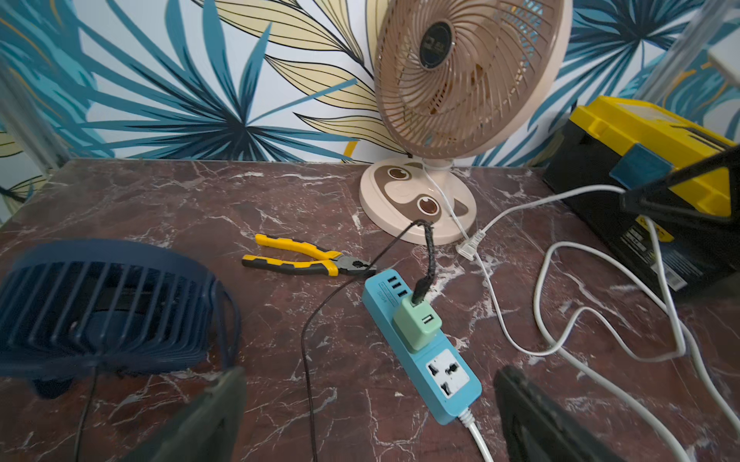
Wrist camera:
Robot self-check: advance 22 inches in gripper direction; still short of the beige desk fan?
No
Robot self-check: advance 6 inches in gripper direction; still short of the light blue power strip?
No
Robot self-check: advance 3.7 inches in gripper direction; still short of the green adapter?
Yes
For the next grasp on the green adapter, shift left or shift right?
Right
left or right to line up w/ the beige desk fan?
Right
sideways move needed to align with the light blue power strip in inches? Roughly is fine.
3 inches to the right
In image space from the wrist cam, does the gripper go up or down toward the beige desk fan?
Up
